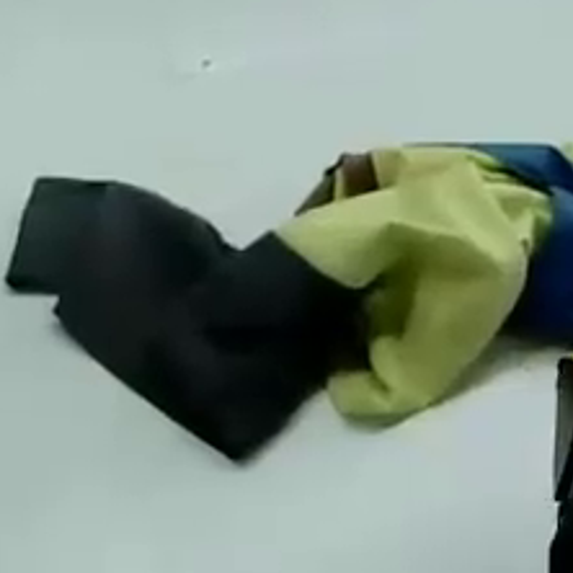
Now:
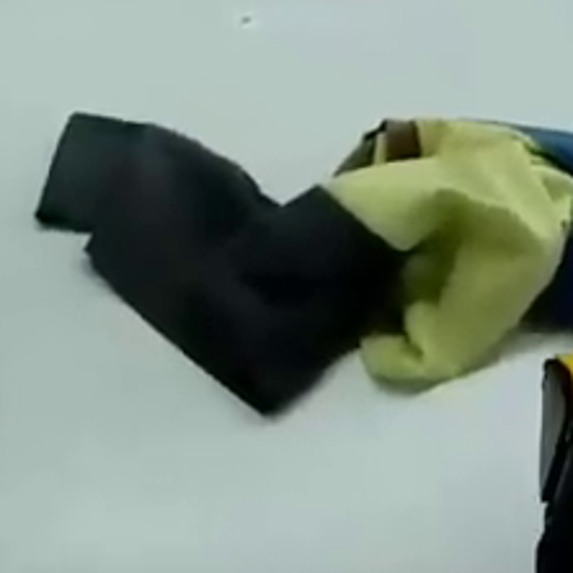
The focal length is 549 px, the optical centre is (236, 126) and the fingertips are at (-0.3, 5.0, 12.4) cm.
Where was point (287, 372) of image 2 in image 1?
[255, 418]
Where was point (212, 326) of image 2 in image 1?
[177, 379]
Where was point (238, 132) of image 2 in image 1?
[198, 181]
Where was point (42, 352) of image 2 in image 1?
[18, 411]
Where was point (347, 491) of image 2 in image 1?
[320, 530]
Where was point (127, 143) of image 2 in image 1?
[91, 202]
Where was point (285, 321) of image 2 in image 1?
[247, 368]
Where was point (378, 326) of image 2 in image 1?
[344, 364]
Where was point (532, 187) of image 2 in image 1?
[487, 208]
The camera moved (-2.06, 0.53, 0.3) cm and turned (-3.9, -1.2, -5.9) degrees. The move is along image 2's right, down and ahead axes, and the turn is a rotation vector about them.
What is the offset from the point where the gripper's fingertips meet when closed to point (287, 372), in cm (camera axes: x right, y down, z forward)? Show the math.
Match in image 1: (255, 418)
Lens distortion: too large to triangulate
Estimated depth ≈ 19.8 cm
Right of the camera ≈ 2.0 cm
Down from the camera ≈ 9.6 cm
From the fingertips = (right, down, depth) − fingertips = (2.0, 9.6, 19.8) − (-0.3, 5.0, 12.4) = (2.3, 4.6, 7.4) cm
Between the fingers? no
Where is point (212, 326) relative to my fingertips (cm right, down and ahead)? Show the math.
Match in image 1: (177, 379)
Lens distortion: too large to triangulate
Estimated depth ≈ 21.4 cm
Right of the camera ≈ -1.0 cm
Down from the camera ≈ 8.2 cm
From the fingertips = (right, down, depth) − fingertips = (-1.0, 8.2, 21.4) − (-0.3, 5.0, 12.4) = (-0.7, 3.2, 9.0) cm
Between the fingers? no
